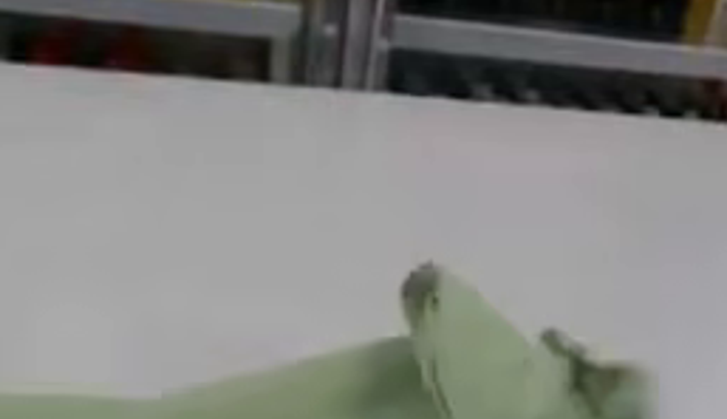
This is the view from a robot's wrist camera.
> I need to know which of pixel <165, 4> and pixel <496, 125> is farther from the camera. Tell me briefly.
It's pixel <165, 4>.
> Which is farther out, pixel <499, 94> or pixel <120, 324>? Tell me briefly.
Pixel <499, 94> is more distant.
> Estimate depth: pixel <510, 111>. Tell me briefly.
Maybe 659 millimeters.
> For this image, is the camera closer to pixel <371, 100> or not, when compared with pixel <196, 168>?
no
